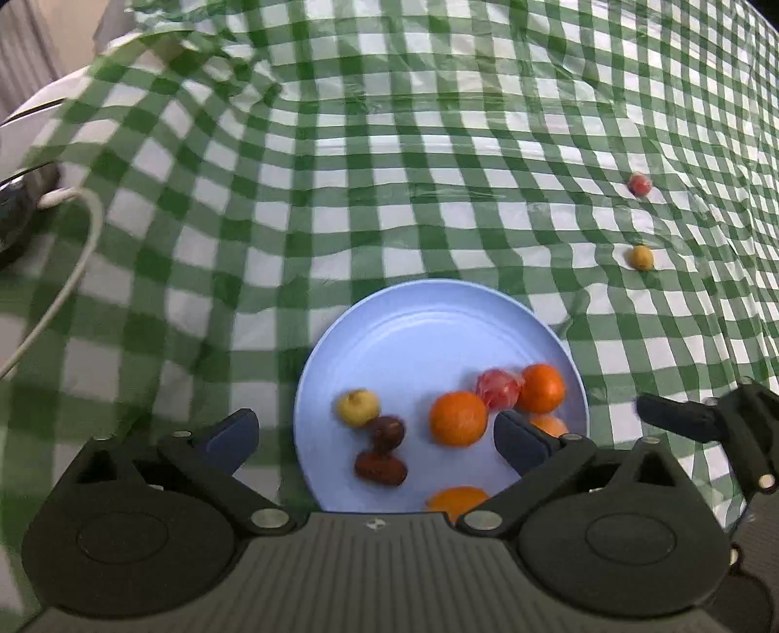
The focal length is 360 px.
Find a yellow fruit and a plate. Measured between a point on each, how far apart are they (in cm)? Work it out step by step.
Yellow fruit: at (357, 407), depth ≈ 22.1 cm
Plate: at (438, 312), depth ≈ 26.9 cm
Gap across the image ≈ 8.4 cm
Depth gap = 26.9 − 22.1 = 4.8 cm
Total distance = √(gap across the image² + depth gap²) = √(8.4² + 4.8²) = 9.7 cm
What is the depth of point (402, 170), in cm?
36.2
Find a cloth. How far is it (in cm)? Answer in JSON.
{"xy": [390, 146], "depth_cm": 37.9}
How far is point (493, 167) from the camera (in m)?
0.370
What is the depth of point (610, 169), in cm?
38.4
